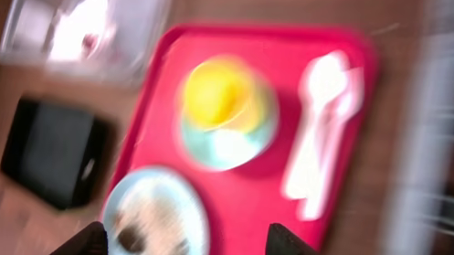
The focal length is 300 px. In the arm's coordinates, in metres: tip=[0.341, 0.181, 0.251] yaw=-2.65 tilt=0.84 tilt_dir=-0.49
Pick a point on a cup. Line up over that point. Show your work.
Cup: pixel (216, 97)
Where the gripper would land: (317, 213)
Offset right in the image ≈ -0.074 m
Offset up in the image ≈ 0.113 m
Image right, in the arm's axes = (cos(yaw), sin(yaw)) = (cos(-2.65), sin(-2.65)) = (-0.882, -0.472)
Image up, in the arm's axes = (-sin(yaw), cos(yaw)) = (0.472, -0.882)
Move = offset right * image right + offset up * image up = -0.074 * (-0.882, -0.472) + 0.113 * (0.472, -0.882) = (0.119, -0.065) m
Target = tip + move = (0.341, 0.181) + (0.119, -0.065) = (0.460, 0.116) m
Distance to move = sqrt(0.119^2 + (-0.065)^2) = 0.136 m
Lined up before moving (within 0.02 m)? 0.136 >= 0.02, so no
